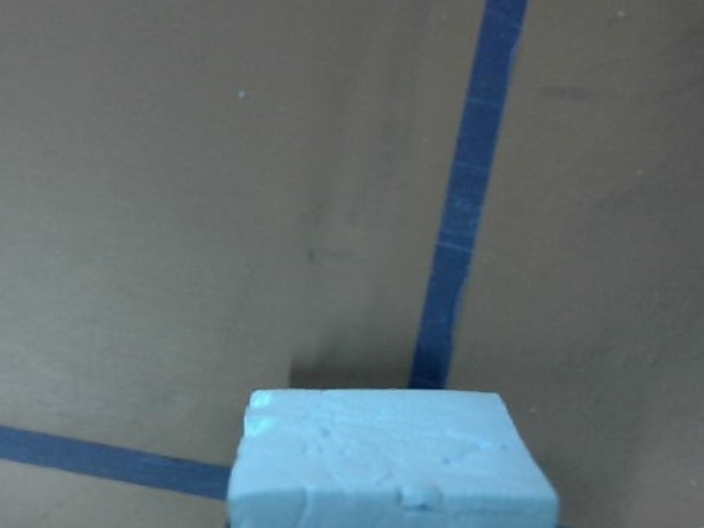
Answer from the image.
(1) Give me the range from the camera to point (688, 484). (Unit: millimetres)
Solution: The camera is 187 millimetres from point (688, 484).
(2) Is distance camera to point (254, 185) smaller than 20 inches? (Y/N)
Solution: Y
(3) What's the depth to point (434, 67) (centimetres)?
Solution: Around 17.1 centimetres.
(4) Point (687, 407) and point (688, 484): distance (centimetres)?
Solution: The distance is about 2.2 centimetres.
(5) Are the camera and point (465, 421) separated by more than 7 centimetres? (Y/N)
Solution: Y
